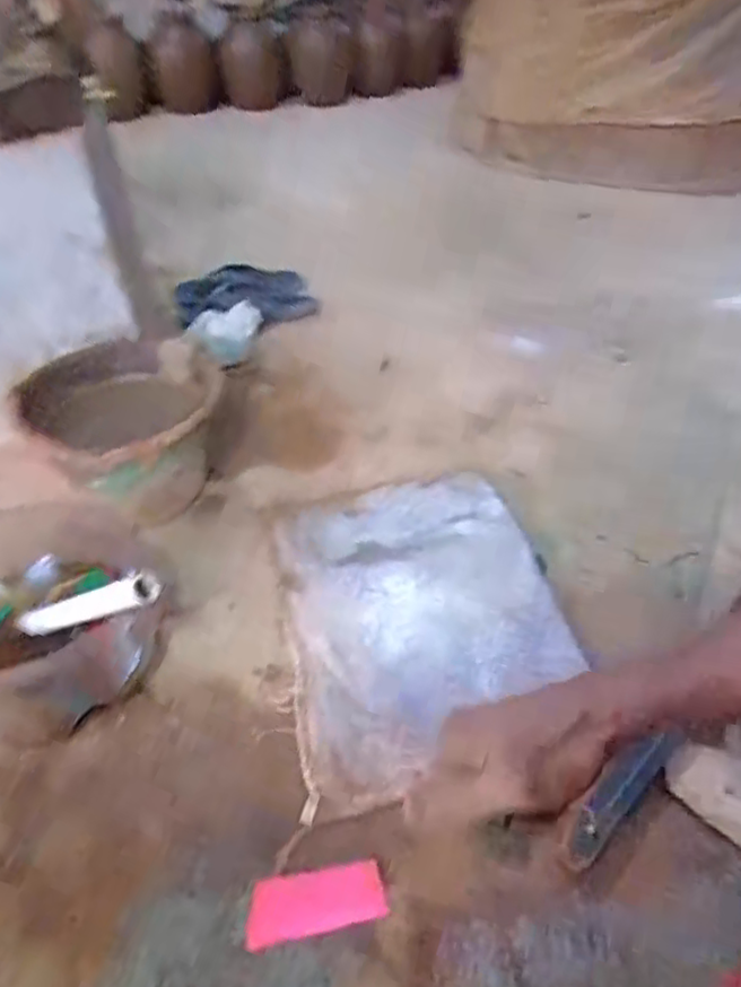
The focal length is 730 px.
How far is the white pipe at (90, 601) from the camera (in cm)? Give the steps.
Edge pixels: (17, 630), (160, 582)
Real span ≈ 14.5 cm
Apparent span = √((160 − 17)² + (630 − 582)²) = 151 px
Distance from the camera = focal length × real span ÷ apparent span = 730 × 14.5 ÷ 151 = 70.1 cm
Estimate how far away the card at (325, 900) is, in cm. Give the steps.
Edge pixels: (246, 921), (384, 886)
Real span ≈ 11.8 cm
Apparent span = √((384 − 246)² + (921 − 886)²) = 142 px
Distance from the camera = focal length × real span ÷ apparent span = 730 × 11.8 ÷ 142 = 60.7 cm
